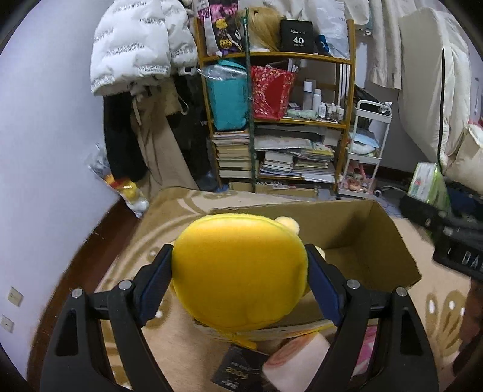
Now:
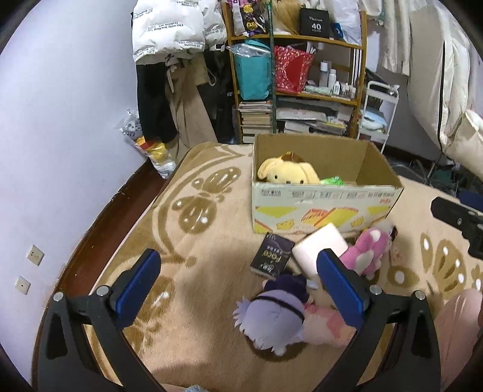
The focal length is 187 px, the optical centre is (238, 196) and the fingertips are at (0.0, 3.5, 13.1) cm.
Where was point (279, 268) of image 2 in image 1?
[245, 385]
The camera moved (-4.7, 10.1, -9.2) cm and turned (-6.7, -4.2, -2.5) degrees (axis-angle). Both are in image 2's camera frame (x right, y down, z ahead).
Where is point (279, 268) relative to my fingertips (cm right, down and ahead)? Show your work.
Match in image 1: (245, 385)
Lens distortion: too large to triangulate
Depth ≈ 24.5 cm
Right of the camera ≈ 5.7 cm
Down from the camera ≈ 10.2 cm
From the fingertips = (right, down, depth) - fingertips = (5.7, 10.2, 24.5) - (0.0, 3.5, 13.1) = (5.7, 6.7, 11.4) cm
Between the fingers? no
